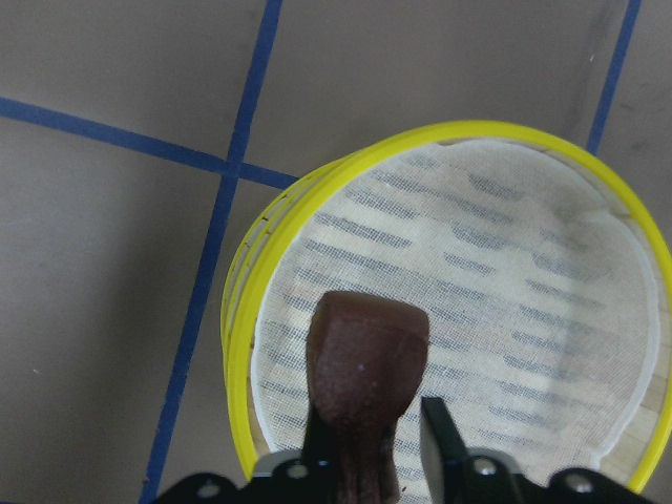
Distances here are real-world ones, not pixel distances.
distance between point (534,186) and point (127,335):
25.2 centimeters
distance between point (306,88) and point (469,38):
11.8 centimeters
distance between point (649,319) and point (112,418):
31.7 centimeters
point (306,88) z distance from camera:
30.7 centimeters
